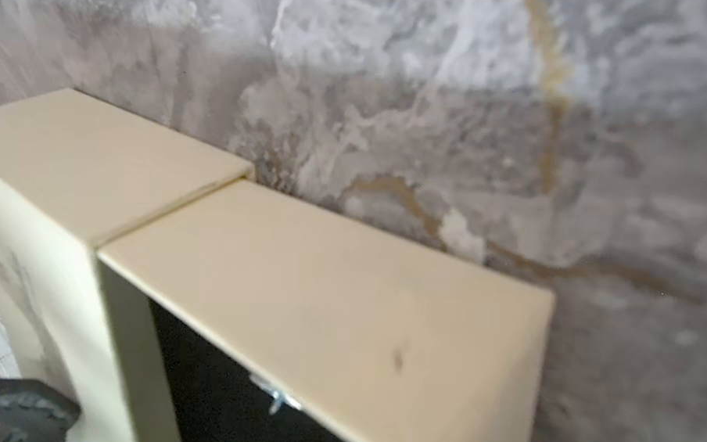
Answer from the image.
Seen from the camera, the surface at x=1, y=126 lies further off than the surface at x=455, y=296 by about 0.044 metres.
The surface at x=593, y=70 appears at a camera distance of 0.057 metres.
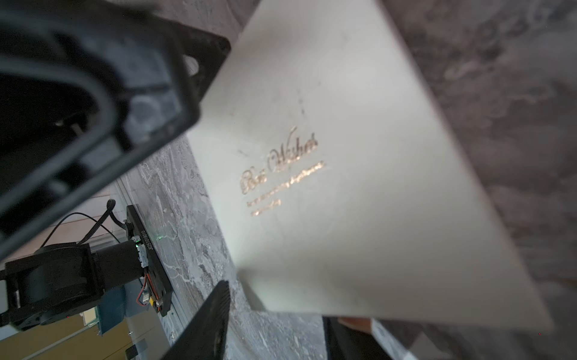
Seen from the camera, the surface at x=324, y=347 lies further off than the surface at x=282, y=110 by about 0.048 metres.
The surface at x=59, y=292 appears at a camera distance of 0.237 metres.
